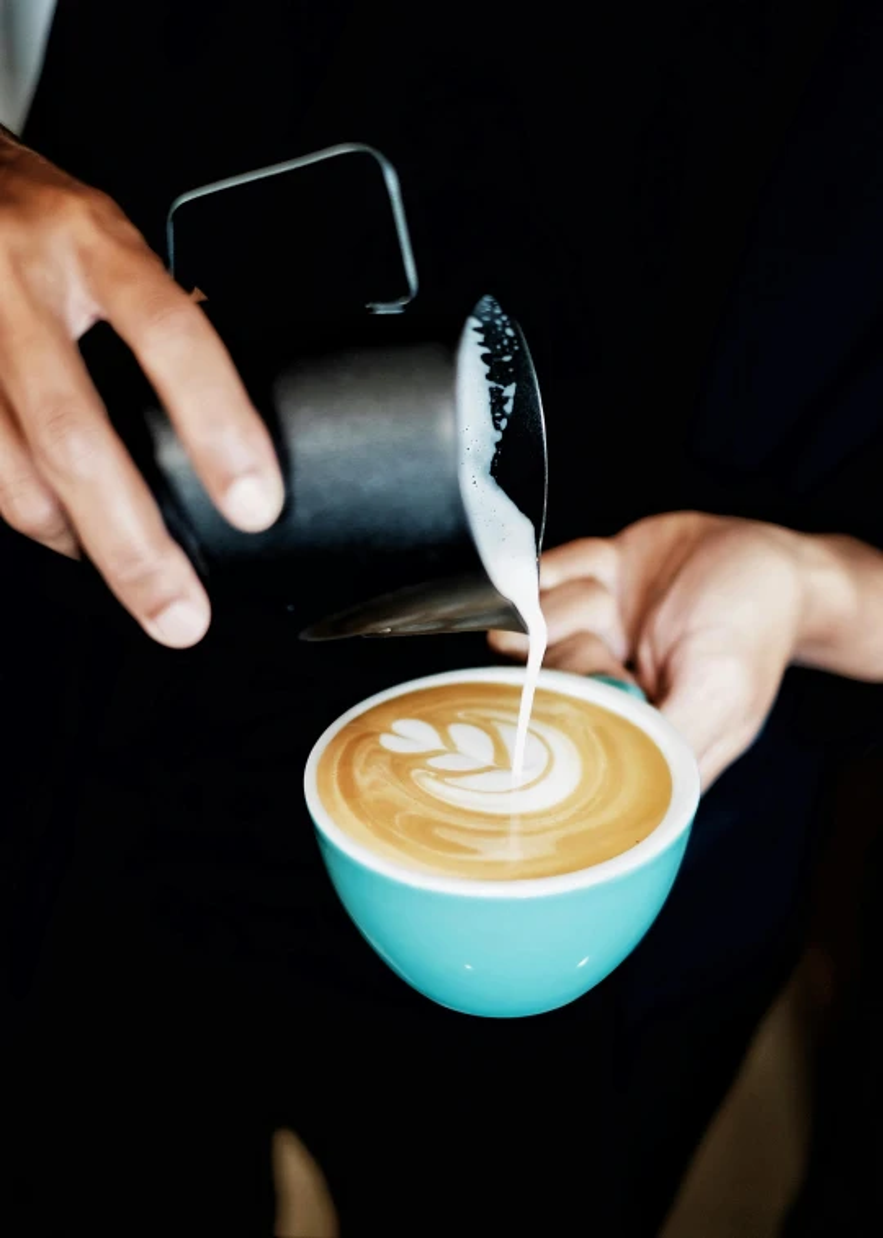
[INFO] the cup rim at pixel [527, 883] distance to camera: 0.342m
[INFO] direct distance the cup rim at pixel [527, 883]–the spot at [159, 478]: 0.126m
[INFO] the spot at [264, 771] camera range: 0.530m
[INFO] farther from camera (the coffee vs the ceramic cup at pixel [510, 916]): the coffee
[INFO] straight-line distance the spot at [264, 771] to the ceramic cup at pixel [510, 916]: 0.205m
